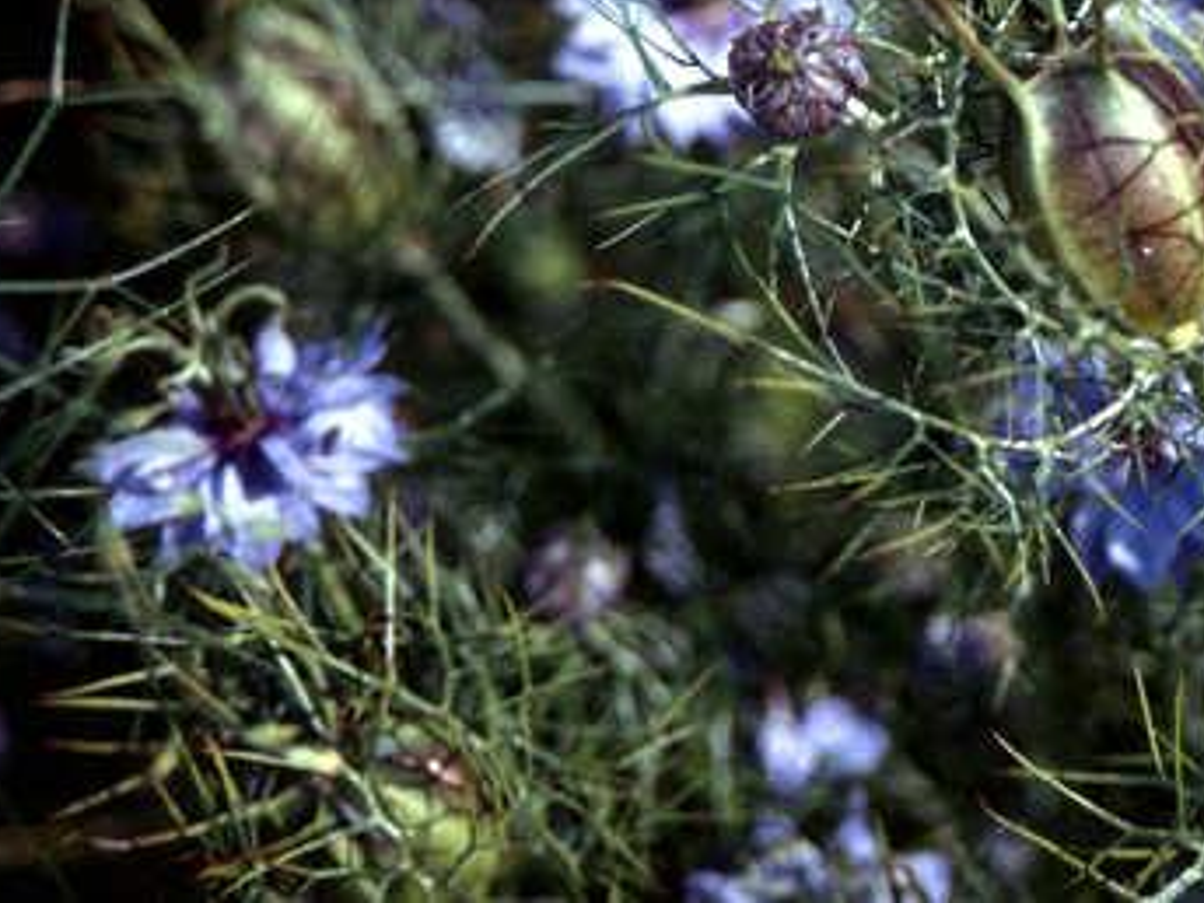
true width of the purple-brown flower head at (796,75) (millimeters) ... 12
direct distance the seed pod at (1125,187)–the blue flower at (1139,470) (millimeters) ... 40
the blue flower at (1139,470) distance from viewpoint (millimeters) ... 334
